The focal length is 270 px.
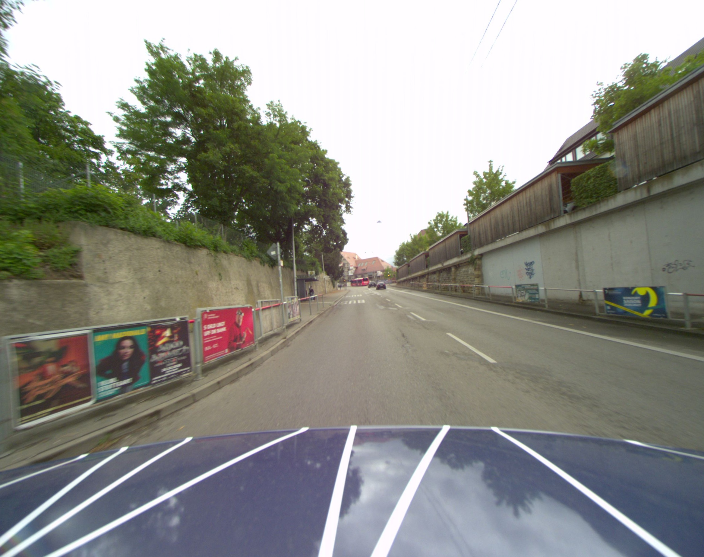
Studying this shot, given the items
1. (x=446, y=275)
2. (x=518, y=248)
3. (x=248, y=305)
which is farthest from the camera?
(x=446, y=275)

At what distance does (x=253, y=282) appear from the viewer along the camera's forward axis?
17.0m

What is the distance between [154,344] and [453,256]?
90.2 feet

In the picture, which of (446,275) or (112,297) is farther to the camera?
(446,275)

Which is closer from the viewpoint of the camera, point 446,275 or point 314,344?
point 314,344

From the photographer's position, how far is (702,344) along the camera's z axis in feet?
20.7

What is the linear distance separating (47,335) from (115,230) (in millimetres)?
3348

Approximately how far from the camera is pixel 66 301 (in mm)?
6044

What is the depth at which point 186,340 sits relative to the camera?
4.21 metres

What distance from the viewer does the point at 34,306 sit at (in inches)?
216

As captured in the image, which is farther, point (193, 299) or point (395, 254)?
point (395, 254)

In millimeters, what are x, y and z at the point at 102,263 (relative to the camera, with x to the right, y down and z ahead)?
(-6397, -360, 7098)

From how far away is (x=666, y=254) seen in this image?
28.5 feet

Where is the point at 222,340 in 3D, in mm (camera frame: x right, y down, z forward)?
(-2422, 1163, 5091)

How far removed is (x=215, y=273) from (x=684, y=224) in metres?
16.7

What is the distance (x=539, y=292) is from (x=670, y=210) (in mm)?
7169

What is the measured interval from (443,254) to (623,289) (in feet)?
75.1

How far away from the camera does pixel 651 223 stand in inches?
358

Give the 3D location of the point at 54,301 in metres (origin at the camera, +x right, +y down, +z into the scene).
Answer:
(-6.28, 0.50, 5.84)

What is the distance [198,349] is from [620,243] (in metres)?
14.0

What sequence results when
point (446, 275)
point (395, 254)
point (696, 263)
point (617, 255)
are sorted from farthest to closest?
point (395, 254) > point (446, 275) > point (617, 255) > point (696, 263)

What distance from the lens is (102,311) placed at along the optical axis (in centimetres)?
681

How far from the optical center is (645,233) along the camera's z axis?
9295 mm
